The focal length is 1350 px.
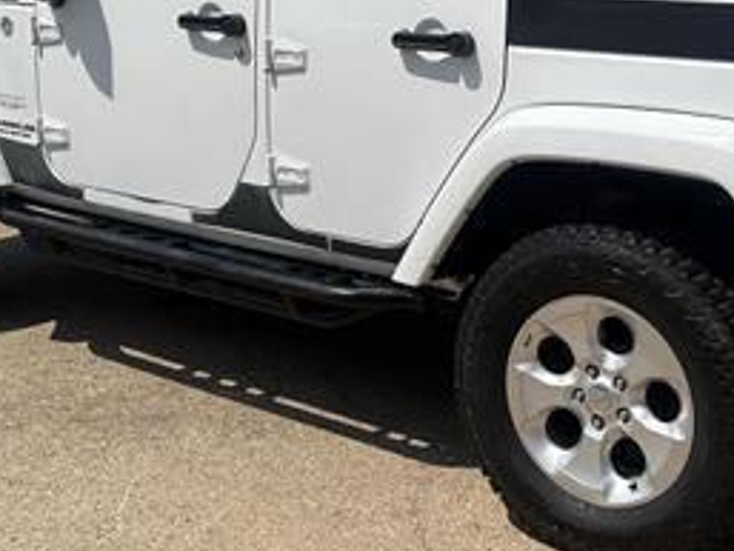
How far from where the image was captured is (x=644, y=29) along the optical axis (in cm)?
312

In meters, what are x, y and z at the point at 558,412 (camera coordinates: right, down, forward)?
(0.49, 0.35, 3.45)

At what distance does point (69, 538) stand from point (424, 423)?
1145 millimetres

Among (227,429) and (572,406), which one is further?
(227,429)

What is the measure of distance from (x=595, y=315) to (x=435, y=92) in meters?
0.75

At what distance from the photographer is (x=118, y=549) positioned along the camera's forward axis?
3.59 metres

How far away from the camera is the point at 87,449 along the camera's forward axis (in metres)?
4.18

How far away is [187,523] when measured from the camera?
12.2 ft

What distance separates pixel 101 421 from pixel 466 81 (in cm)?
169

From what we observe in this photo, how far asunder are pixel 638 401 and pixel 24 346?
258cm

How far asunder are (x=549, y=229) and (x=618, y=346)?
1.10 ft

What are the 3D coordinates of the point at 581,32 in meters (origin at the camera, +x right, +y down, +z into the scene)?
(0.52, -0.59, 3.23)

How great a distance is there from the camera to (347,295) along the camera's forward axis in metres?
3.75

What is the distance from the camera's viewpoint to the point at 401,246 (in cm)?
375

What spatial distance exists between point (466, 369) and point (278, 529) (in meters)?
0.66

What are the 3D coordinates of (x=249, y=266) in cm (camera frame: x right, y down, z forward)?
(-33, -3, 402)

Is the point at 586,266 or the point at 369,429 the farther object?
the point at 369,429

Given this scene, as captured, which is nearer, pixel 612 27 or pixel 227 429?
pixel 612 27

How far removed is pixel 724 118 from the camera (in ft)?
9.89

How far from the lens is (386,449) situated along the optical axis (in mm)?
4122

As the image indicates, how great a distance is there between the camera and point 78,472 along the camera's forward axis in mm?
4031
